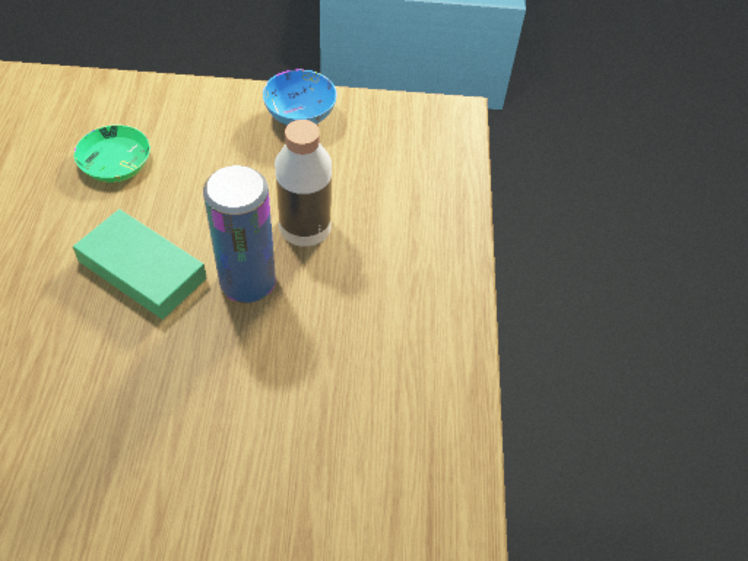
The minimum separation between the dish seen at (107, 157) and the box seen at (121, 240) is 5.0 cm.
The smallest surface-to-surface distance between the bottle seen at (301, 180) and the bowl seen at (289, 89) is 9.3 cm.
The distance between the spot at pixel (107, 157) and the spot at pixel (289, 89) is 21.3 cm.
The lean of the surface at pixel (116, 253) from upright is 90°.
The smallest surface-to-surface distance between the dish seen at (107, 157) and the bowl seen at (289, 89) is 12.8 cm.
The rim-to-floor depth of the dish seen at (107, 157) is 1.2 cm.
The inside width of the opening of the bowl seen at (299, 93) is 7.7 cm.
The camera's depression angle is 54°.
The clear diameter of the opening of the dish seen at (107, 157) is 7.4 cm.
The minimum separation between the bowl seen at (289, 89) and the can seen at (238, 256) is 16.6 cm.
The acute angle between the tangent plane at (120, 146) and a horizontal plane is 0°.
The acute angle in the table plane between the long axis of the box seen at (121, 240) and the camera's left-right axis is 35°.
